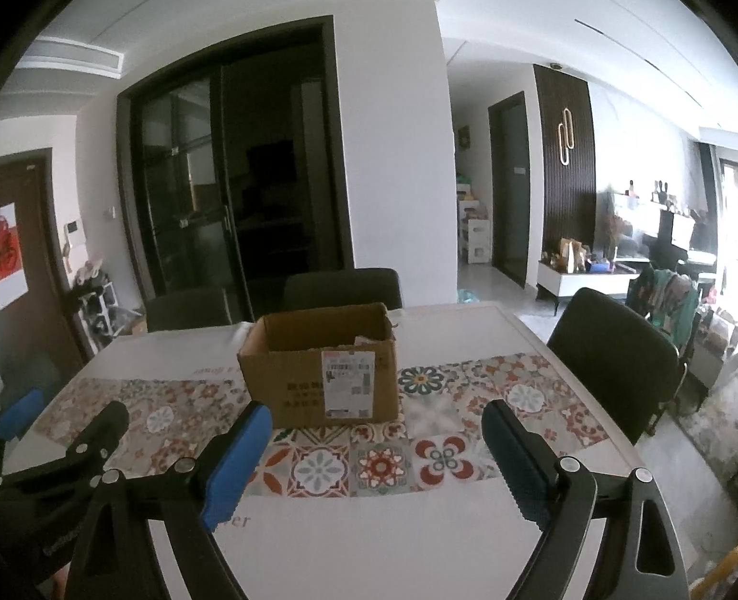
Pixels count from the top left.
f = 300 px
camera range to the counter near x=372, y=542 - 26 centimeters
camera-to-pixel x=565, y=486 distance - 6 centimeters
pixel x=563, y=175 distance from lens - 212 centimeters
range pixel x=506, y=202 to the counter near x=372, y=542 - 370 centimeters
pixel x=356, y=319 compared to pixel x=305, y=161, nearer - pixel x=356, y=319
line length pixel x=462, y=174 to pixel x=342, y=460 - 436 centimeters
pixel x=462, y=174 distance to camera - 393 centimeters
